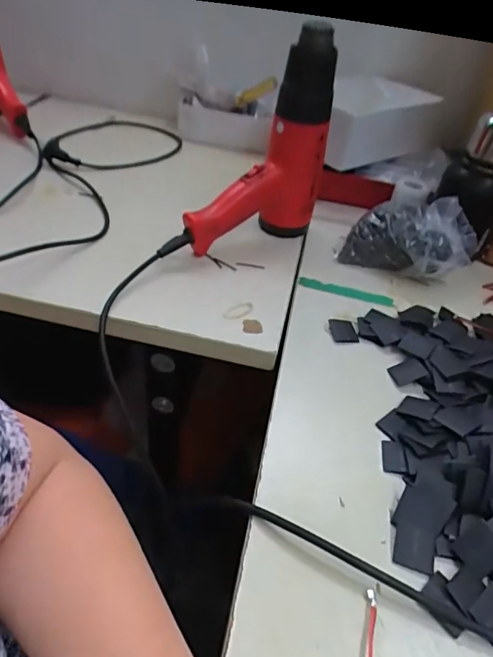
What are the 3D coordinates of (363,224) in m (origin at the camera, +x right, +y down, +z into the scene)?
(0.147, -0.131, 0.580)

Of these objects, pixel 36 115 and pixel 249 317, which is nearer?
pixel 249 317

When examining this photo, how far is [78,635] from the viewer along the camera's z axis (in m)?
0.233

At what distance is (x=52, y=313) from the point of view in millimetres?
486

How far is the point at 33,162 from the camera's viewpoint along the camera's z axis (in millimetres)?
718

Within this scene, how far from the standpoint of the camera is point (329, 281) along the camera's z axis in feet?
1.866

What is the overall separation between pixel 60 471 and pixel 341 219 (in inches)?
20.45

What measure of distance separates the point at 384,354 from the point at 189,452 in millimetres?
307

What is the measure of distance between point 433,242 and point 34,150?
60.0 centimetres

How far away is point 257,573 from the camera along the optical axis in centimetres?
30.2

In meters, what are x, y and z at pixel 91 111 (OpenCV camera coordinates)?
(-0.310, -0.434, 0.923)

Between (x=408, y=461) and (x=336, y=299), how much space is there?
217 millimetres

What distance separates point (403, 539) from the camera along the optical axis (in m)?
0.332

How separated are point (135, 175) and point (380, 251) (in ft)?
1.356

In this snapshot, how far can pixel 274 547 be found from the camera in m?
0.315

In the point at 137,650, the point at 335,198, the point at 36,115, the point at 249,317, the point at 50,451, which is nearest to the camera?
the point at 137,650

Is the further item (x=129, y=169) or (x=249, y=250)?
(x=129, y=169)

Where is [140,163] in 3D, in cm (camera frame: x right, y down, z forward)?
(-17.1, -26.5, 74.2)

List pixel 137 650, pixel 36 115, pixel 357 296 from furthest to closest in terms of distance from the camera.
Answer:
pixel 36 115, pixel 357 296, pixel 137 650

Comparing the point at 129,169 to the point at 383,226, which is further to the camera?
the point at 129,169

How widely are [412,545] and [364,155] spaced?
1.761ft

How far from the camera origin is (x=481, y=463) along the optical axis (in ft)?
1.176

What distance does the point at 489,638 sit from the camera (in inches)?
11.45
